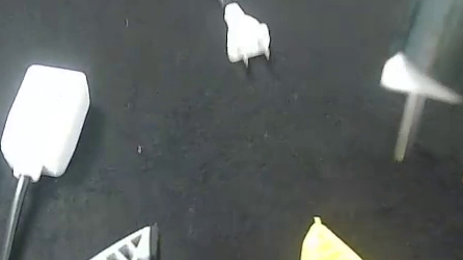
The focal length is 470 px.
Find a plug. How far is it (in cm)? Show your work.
Location: (248, 37)
Edges: (228, 35), (269, 32)
Size in pixels = √((269 − 228)² + (35 − 32)²) = 41 px
Physical size ≈ 2.5 cm
Distance from the camera = focal length × physical size ÷ size in pixels = 470 × 2.5 ÷ 41 = 28.7 cm
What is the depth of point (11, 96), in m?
0.248
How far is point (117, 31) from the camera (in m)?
0.278
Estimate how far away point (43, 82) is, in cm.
23.0
